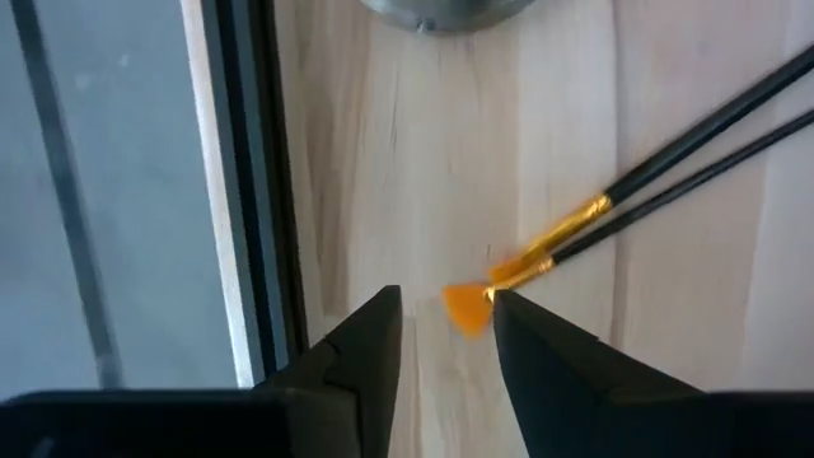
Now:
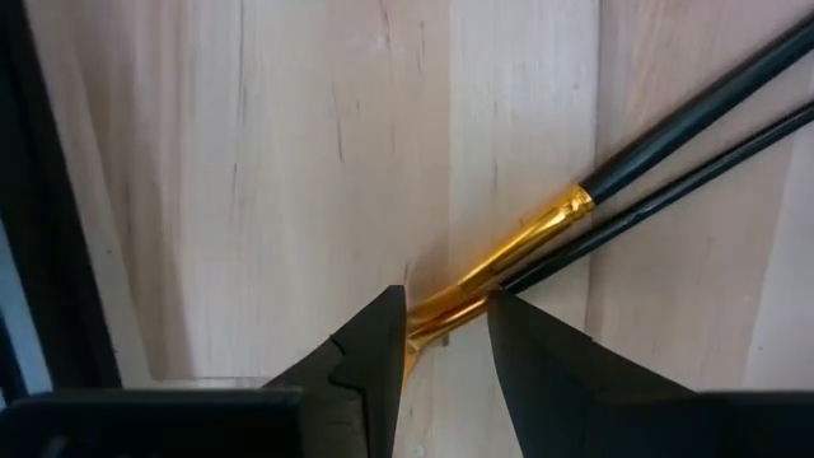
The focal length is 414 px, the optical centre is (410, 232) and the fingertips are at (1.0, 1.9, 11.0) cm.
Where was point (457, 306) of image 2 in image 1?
[521, 271]
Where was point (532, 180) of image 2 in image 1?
[574, 189]
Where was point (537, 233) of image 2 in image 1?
[574, 224]
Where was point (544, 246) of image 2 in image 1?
[580, 232]
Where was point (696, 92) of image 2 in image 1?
[687, 129]
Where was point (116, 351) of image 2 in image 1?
[304, 294]
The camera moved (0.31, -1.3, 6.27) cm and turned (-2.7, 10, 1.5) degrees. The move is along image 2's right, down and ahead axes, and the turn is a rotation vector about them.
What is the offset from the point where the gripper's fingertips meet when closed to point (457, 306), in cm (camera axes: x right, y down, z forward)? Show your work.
In image 1: (521, 271)
Lens distortion: small
Corrected for the turn = (521, 271) rotated by (2.7, -10, -1.5) degrees = (447, 249)
Disparity in y = 249 − 306 = -57 px
Pixels from centre = 249 − 232 = 17 px
Depth = (focal length × move down − pixels from centre × move ahead) / disparity = (414 × (-1.3) − 17 × 6.27) / (-57) = (-538.2 − 106.59) / (-57) = -644.79 / (-57) = 11.3 cm
Right of the camera = (x − centre x) × depth / focal length = (457 − 410) × 11.3 / 414 = 1.3 cm
Down from the camera = (y − centre y) × depth / focal length = (306 − 232) × 11.3 / 414 = 2.0 cm
From the fingertips = (right, down, depth) − fingertips = (1.3, 2.0, 11.3) − (1.0, 1.9, 11.0) = (0.3, 0.1, 0.3) cm
Between the fingers? yes
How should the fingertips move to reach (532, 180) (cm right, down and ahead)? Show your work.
In image 1: (574, 189)
Lens distortion: small
Corrected for the turn = (574, 189) rotated by (2.7, -10, -1.5) degrees = (494, 169)
Disparity in x = 494 − 532 = -38 px
Pixels from centre = 494 − 410 = 84 px
Depth = (focal length × move right − pixels from centre × move ahead) / disparity = (414 × 0.31 − 84 × 6.27) / (-38) = (128.34 − 526.68) / (-38) = -398.34 / (-38) = 10.5 cm
Right of the camera = (x − centre x) × depth / focal length = (532 − 410) × 10.5 / 414 = 3.1 cm
Down from the camera = (y − centre y) × depth / focal length = (180 − 232) × 10.5 / 414 = -1.3 cm
From the fingertips = (right, down, depth) − fingertips = (3.1, -1.3, 10.5) − (1.0, 1.9, 11.0) = (2.1, -3.2, -0.5) cm
Between the fingers? no
